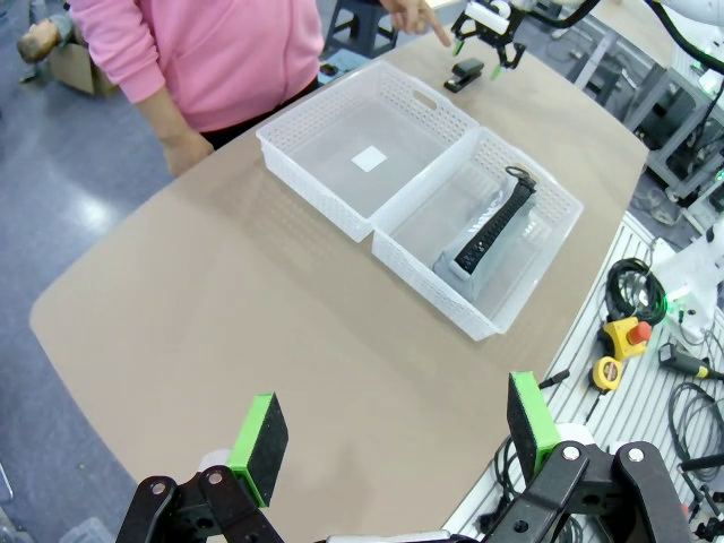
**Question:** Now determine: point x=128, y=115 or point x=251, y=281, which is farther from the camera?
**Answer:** point x=128, y=115

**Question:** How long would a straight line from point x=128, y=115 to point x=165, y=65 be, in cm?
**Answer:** ~156.8 centimetres

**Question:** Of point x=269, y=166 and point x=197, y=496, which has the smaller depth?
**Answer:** point x=197, y=496

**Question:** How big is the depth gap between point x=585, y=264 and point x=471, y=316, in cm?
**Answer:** ~14.1 centimetres

